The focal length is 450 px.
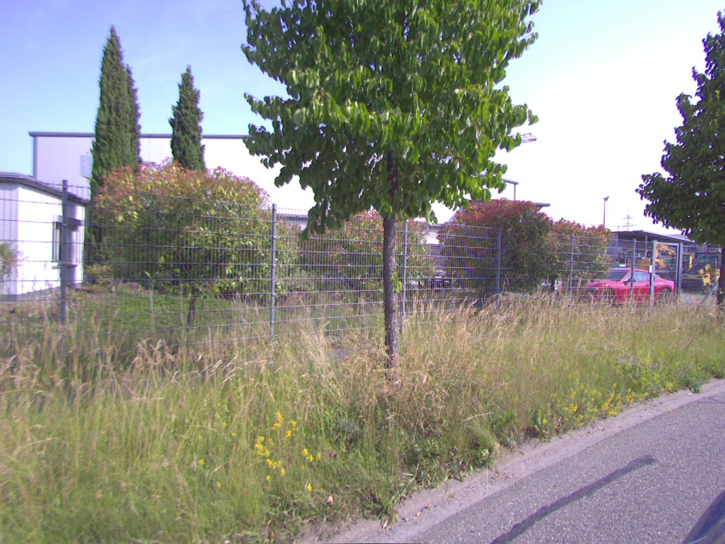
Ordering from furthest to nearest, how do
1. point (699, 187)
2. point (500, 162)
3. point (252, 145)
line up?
point (699, 187) > point (500, 162) > point (252, 145)

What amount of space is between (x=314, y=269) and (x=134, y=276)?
3.35 meters

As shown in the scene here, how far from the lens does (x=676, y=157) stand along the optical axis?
8846 millimetres

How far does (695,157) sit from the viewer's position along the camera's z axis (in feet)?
27.5

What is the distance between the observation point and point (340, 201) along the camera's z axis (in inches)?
163

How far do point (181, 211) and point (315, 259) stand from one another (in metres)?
2.63

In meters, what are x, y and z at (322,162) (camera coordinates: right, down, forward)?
(-0.34, -0.93, 3.93)

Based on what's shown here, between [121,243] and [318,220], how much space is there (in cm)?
357

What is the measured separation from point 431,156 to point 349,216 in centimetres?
125

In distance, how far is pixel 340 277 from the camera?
7.24 m

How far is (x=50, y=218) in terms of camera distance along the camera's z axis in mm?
12841

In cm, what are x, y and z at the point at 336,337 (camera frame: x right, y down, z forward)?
(-41, 100, 724)

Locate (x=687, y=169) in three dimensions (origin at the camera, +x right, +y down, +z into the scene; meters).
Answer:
(6.16, -1.86, 8.30)

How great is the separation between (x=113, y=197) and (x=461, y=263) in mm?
7127

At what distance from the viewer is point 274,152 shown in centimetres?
350

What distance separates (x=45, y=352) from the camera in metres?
5.43

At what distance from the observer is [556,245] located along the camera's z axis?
12766 mm

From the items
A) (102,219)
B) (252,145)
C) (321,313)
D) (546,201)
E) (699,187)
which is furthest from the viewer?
(546,201)

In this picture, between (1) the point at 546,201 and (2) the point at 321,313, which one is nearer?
(2) the point at 321,313

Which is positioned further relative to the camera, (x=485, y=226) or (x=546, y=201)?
(x=546, y=201)

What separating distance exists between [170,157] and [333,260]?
9.58 ft

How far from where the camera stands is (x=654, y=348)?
6.29m

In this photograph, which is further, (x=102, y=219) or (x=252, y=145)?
(x=102, y=219)
